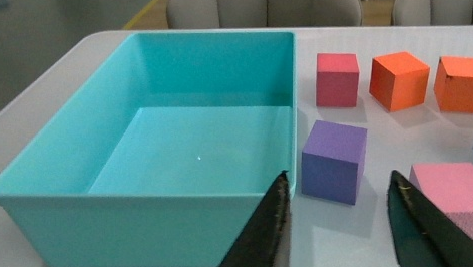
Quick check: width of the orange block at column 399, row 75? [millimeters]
77 millimeters
